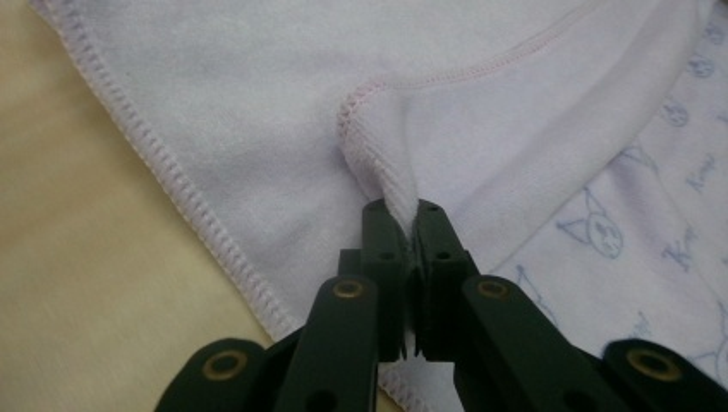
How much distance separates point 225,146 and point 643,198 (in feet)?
0.55

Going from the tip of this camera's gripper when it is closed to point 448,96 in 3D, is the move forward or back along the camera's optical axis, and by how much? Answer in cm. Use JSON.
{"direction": "forward", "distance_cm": 3.8}

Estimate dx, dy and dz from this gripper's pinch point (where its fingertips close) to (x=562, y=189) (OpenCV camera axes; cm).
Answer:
(6.5, -1.4, 2.7)

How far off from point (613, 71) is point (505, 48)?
0.214 feet

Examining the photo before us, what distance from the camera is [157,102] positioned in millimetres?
96

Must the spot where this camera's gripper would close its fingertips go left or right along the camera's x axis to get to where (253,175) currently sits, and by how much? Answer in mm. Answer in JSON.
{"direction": "left", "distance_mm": 38}

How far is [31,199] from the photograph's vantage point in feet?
0.31

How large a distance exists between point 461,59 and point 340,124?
0.09 metres

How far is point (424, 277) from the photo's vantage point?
0.262ft

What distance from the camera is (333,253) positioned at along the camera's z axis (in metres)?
0.10

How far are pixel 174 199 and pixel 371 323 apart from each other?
0.195ft

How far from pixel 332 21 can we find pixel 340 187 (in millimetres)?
81

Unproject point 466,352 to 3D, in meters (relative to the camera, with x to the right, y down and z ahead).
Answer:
(0.020, 0.028, 0.071)

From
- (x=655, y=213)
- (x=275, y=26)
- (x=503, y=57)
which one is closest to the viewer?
(x=275, y=26)

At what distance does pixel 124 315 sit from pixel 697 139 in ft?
0.87

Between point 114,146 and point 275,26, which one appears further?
point 275,26

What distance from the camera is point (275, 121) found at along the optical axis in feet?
0.35

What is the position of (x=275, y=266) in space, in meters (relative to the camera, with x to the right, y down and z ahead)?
(-0.021, 0.015, 0.090)

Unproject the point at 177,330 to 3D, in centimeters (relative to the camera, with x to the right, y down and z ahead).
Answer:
(-4.7, 3.1, 9.3)

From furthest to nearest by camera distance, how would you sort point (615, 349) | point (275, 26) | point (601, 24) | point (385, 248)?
1. point (601, 24)
2. point (275, 26)
3. point (385, 248)
4. point (615, 349)

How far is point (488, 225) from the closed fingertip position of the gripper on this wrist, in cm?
3.0

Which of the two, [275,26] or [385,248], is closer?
[385,248]

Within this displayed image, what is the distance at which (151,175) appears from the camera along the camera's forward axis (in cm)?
9.3

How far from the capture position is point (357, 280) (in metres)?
0.07

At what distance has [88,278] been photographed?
0.09 meters

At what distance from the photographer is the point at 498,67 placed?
172 mm

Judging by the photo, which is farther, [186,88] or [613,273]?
[613,273]
